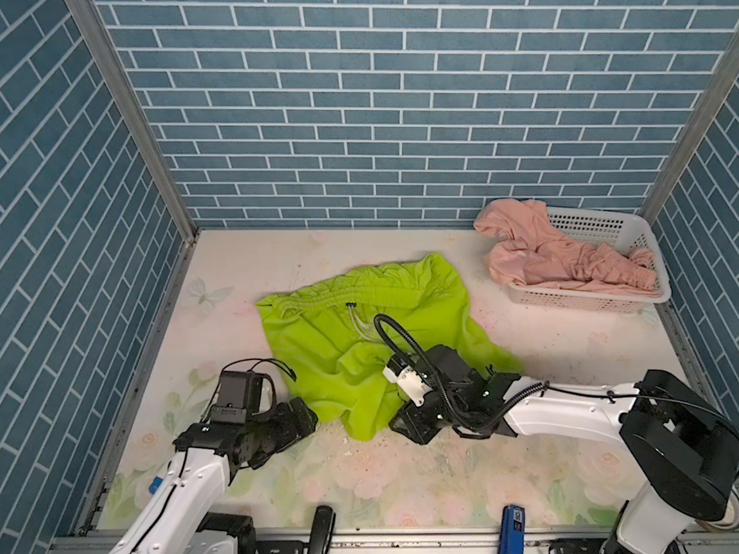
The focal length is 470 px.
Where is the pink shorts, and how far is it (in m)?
(522, 247), 1.102 m
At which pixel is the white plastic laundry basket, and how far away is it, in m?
(629, 231), 1.149 m
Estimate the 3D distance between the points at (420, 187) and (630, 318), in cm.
57.9
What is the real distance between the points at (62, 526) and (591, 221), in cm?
123.9
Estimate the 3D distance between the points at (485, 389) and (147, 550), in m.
0.44
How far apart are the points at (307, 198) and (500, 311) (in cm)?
56.3
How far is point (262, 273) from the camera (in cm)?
115.8
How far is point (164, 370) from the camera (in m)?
0.99
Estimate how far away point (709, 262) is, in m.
1.01
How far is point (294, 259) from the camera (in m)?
1.18
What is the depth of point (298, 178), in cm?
117.0
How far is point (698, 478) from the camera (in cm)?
45.9
